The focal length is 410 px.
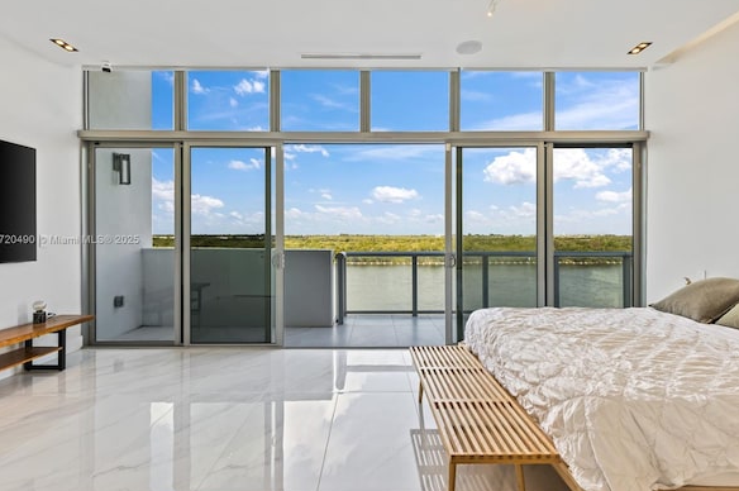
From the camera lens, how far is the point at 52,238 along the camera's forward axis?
162 inches

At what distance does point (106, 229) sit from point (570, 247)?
507 cm

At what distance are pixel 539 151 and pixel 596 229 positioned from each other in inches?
41.5

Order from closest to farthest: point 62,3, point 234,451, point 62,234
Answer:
1. point 234,451
2. point 62,3
3. point 62,234

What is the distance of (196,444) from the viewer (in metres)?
2.47

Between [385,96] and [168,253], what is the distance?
2.94 meters

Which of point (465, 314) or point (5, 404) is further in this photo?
point (465, 314)

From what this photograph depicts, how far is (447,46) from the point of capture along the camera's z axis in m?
3.43

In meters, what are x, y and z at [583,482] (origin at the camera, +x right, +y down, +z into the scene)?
(0.73, 0.81, 1.40)

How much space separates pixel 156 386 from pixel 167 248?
1.73 metres

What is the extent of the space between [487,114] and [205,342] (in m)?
3.93

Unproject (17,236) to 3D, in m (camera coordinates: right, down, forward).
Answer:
(-3.04, -0.08, 3.67)

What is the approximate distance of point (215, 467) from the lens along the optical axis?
2225mm

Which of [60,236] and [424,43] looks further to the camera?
[60,236]

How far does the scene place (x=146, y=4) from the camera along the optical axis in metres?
2.86

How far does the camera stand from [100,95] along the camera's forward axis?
15.0 feet

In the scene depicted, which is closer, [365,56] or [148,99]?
[365,56]

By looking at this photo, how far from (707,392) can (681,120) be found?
330 centimetres

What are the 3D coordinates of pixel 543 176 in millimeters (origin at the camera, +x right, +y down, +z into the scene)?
(1869, -740, 4376)

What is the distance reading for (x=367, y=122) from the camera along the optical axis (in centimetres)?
444

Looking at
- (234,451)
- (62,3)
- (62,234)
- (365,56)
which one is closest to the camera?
(234,451)

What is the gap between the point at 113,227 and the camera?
466 cm

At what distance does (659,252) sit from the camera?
4.11 m
